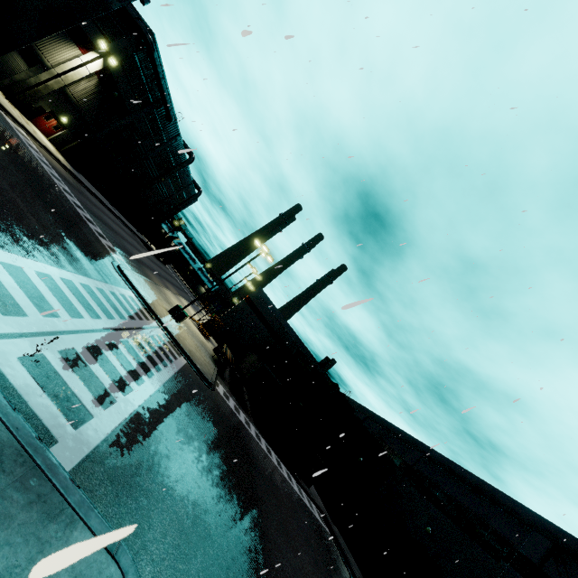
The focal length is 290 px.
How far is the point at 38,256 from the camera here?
997cm

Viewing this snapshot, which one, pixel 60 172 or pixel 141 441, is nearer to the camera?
pixel 141 441

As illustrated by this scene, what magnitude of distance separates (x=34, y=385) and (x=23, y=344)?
1.13 m

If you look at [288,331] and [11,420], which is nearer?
[11,420]

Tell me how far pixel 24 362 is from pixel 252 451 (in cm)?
1551

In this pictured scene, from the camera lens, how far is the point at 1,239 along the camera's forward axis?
8477mm

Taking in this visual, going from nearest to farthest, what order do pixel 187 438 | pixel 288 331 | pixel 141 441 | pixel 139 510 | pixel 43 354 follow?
pixel 139 510 < pixel 43 354 < pixel 141 441 < pixel 187 438 < pixel 288 331

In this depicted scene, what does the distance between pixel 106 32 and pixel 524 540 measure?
5237 cm

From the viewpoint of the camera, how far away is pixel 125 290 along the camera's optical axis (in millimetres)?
17531

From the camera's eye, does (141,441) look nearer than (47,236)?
Yes

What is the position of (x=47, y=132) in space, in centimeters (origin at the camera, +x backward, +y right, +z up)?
(-3098, -2590, 1680)

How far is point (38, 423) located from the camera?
5184 mm

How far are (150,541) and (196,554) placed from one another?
5.24ft

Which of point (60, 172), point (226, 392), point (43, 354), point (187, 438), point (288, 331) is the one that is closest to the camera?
point (43, 354)

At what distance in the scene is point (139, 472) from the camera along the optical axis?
6770 mm

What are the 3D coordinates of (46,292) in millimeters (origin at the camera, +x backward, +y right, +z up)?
(-8734, -7329, -96)

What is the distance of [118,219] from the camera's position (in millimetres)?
44344

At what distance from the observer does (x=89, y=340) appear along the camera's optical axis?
29.7 feet

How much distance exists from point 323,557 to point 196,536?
13325 mm

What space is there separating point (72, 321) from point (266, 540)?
10314 mm

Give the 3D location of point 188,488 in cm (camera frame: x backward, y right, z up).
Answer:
(-825, -287, -568)

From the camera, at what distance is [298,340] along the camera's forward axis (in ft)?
157

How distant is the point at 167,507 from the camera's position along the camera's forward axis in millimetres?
6824
